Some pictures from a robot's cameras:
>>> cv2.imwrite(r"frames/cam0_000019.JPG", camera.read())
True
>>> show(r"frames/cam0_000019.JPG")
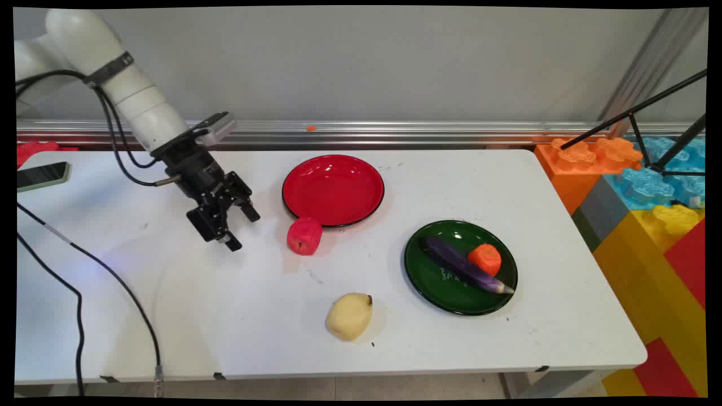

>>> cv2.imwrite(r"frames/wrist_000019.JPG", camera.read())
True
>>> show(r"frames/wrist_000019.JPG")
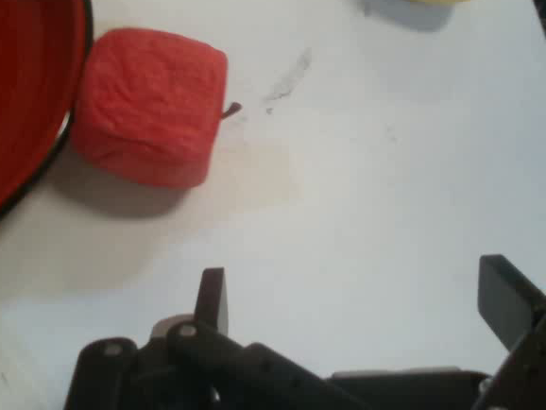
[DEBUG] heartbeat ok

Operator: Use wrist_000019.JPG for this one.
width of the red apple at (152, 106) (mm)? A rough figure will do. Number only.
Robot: 59
